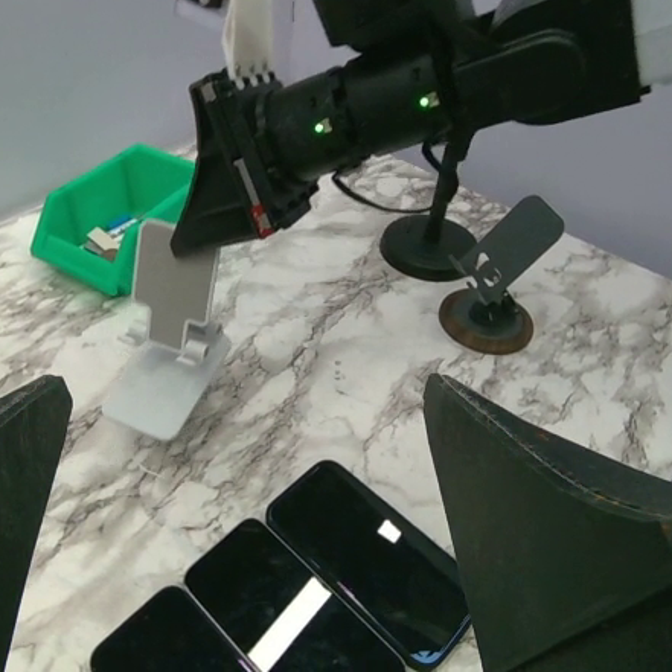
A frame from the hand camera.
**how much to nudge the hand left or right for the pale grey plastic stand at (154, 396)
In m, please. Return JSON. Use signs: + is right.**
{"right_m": -0.08}

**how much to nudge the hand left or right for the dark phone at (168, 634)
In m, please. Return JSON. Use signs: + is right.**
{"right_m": -0.06}

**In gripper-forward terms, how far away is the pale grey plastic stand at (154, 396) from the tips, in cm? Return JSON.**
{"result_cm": 16}

